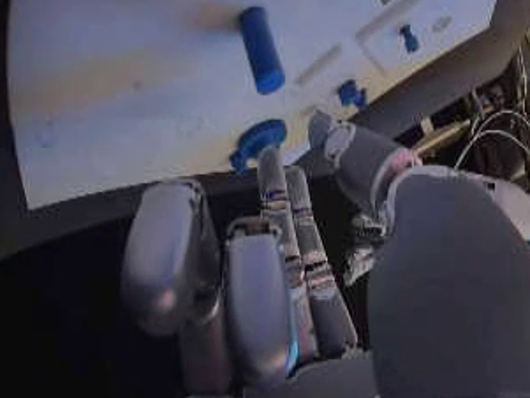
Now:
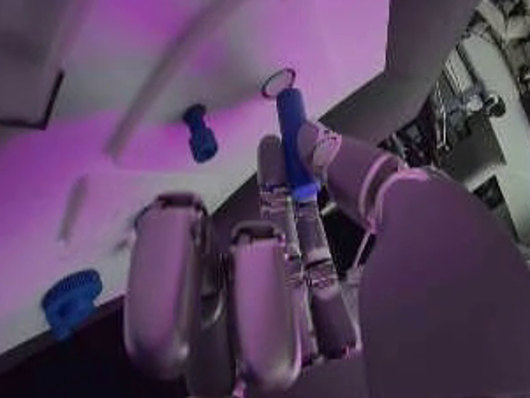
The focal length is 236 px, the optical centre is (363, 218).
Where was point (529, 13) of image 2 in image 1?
out of view
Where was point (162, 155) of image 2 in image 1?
[377, 47]
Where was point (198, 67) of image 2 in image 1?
[419, 7]
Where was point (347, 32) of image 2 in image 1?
[475, 3]
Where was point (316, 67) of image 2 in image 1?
[456, 20]
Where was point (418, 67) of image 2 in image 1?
[508, 30]
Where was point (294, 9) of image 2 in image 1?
out of view
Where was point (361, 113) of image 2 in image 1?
[465, 58]
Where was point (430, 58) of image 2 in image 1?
[518, 24]
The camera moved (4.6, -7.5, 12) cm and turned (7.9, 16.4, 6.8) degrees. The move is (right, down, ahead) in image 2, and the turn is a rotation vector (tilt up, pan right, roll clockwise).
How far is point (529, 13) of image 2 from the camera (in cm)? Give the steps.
In image 1: out of view, so can't triangulate
Estimated depth ≈ 156.9 cm
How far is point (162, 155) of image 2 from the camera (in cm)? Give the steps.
In image 1: (377, 47)
Lens distortion: too large to triangulate
Estimated depth ≈ 9.9 cm
